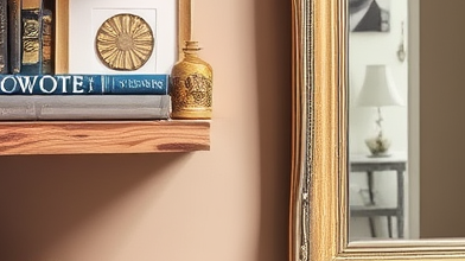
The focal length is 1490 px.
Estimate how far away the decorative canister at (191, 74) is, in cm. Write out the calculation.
Edges: (191, 39), (191, 118)
Actual span ≈ 9.5 cm
Apparent span = 118 - 39 = 79 px
Depth = focal length * actual span / apparent span = 1490 * 9.5 / 79 = 179.2 cm
